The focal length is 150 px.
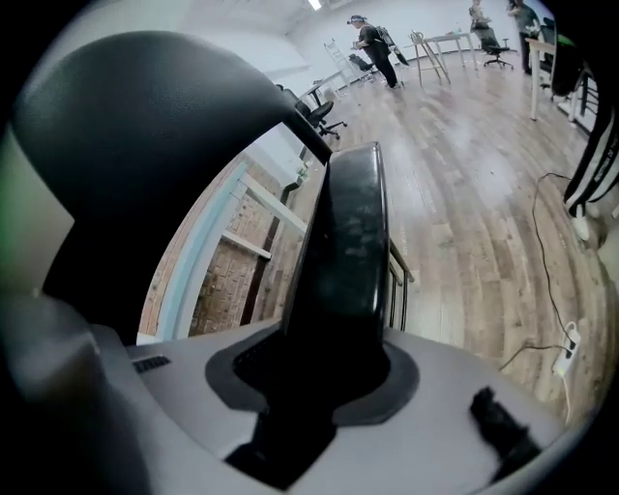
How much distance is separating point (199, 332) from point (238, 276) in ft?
1.88

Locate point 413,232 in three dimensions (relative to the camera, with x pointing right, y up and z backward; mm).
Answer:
(565, 81, -724)

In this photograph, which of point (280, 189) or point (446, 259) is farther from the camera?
point (280, 189)

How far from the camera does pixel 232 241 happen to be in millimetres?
1209

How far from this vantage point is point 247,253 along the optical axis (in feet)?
4.36

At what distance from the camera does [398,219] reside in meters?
0.81

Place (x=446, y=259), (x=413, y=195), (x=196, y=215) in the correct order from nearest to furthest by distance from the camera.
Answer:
(x=446, y=259) → (x=413, y=195) → (x=196, y=215)

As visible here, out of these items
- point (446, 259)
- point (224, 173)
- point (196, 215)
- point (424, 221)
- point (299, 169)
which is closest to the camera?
point (446, 259)

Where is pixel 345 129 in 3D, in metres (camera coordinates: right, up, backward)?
(0.502, 1.784, -1.832)

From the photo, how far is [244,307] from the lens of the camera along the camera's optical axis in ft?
4.00

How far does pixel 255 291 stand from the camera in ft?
4.38

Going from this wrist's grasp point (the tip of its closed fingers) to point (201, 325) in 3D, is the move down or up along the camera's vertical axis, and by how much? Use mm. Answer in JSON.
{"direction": "down", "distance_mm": 570}

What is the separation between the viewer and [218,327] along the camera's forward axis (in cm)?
101.0

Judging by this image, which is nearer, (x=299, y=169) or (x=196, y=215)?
(x=196, y=215)

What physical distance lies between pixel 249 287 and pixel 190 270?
1026mm

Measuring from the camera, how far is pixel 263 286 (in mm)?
1325

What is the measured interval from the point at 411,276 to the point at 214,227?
847 mm

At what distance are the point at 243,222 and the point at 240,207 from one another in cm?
15.8

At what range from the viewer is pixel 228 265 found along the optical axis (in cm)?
118.2

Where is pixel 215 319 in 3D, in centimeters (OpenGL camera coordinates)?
(-80.6, -60.3, -100.8)

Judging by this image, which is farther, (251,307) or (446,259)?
(251,307)

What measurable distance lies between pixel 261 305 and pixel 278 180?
1.45 metres

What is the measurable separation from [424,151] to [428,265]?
0.94 metres

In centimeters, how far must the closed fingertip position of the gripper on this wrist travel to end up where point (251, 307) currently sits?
140.0

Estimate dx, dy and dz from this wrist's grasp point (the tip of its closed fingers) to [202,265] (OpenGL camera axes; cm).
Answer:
(-33.4, -0.5, -28.4)

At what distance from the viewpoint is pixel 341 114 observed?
229.8 cm

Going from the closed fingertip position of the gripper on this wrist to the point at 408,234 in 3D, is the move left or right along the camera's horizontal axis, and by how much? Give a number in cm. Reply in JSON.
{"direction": "right", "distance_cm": 54.8}
